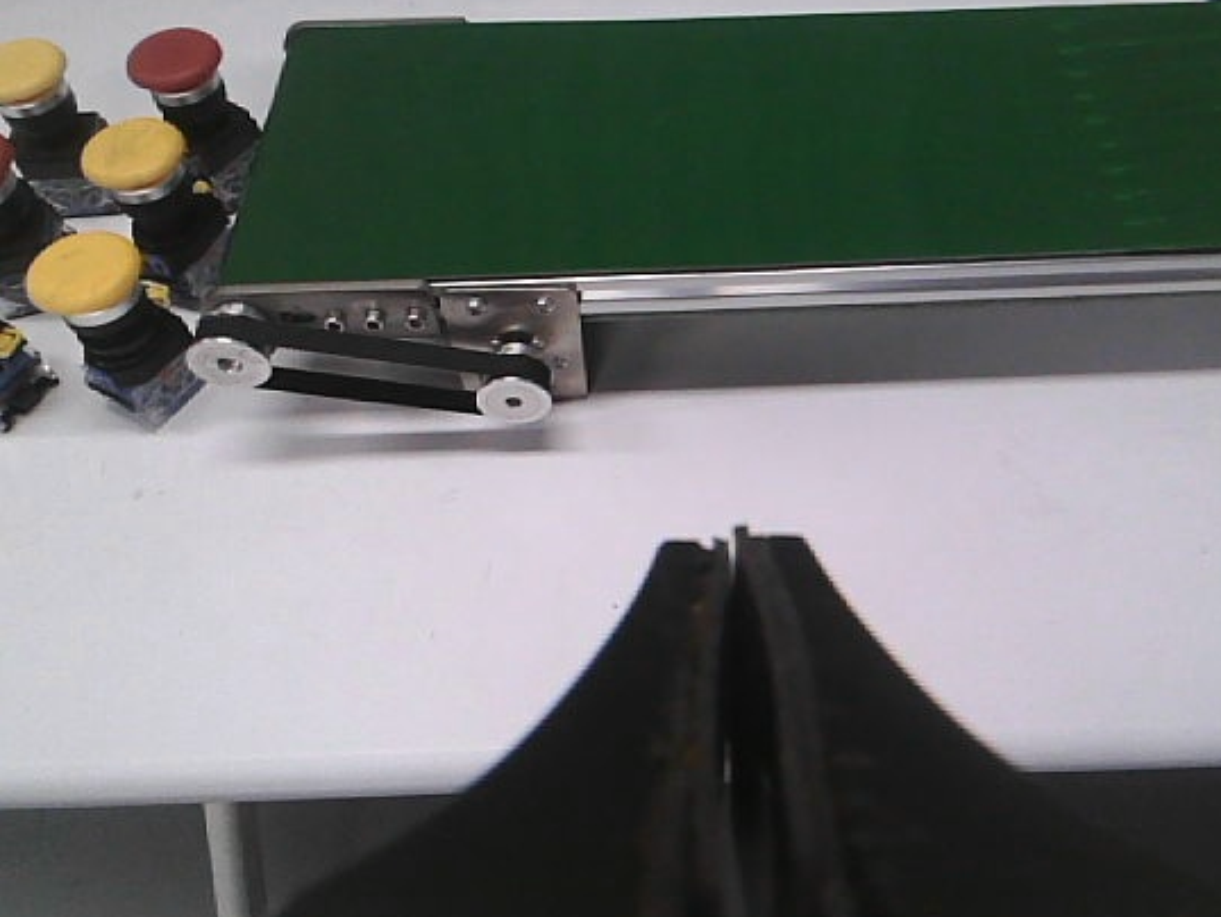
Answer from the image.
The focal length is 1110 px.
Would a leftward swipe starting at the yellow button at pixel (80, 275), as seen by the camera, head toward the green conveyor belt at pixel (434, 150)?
No
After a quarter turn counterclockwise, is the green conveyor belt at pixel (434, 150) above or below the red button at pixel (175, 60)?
Above
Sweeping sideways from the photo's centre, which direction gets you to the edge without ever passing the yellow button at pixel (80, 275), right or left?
Right
